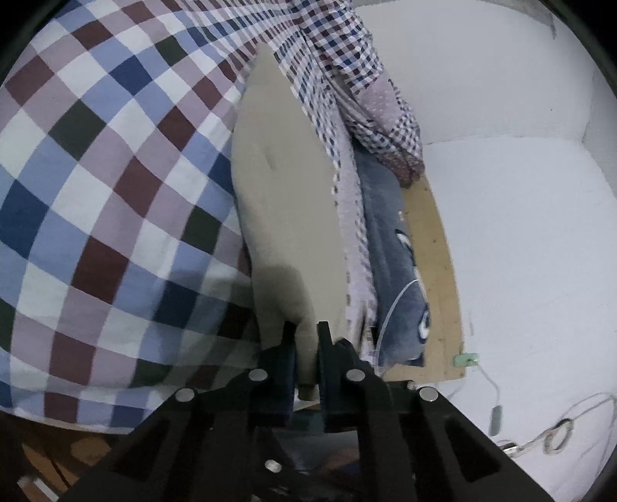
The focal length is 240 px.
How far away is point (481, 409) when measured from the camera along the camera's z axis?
74.6cm

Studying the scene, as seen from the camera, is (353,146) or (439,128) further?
(439,128)

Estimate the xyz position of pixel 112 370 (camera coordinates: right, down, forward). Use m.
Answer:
(-0.096, 0.051, 0.082)

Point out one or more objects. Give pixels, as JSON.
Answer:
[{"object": "checked bedspread", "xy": [96, 185]}]

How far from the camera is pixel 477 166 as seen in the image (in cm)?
118.5

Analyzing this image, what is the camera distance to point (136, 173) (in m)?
0.094

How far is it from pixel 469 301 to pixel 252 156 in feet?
3.958

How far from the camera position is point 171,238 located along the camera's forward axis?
11.7cm

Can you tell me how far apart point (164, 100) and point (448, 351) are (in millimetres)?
1176

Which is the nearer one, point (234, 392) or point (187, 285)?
point (234, 392)

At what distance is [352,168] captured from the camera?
2.929ft

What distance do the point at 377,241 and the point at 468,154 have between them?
1193 mm

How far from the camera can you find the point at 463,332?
36.72 inches

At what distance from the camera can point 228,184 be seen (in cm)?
15.9

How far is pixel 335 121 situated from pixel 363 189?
1.175ft

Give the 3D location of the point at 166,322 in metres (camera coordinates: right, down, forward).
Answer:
(-0.075, 0.029, 0.112)

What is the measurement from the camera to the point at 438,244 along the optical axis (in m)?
1.093

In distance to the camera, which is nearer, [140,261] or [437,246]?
[140,261]
